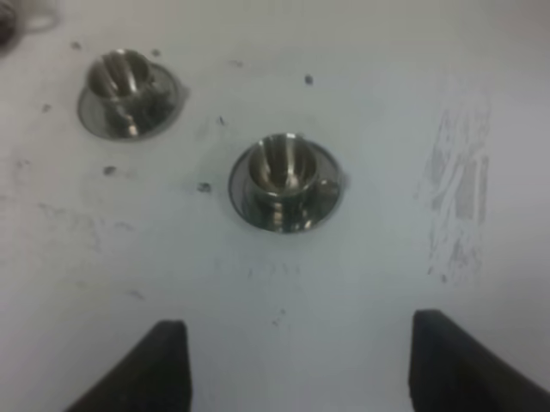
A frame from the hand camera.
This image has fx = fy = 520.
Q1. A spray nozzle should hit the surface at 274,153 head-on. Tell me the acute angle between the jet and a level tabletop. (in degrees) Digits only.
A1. 32

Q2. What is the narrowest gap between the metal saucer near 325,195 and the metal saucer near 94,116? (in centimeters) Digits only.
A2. 8.3

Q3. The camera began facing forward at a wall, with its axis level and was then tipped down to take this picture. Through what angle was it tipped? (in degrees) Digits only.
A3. 60

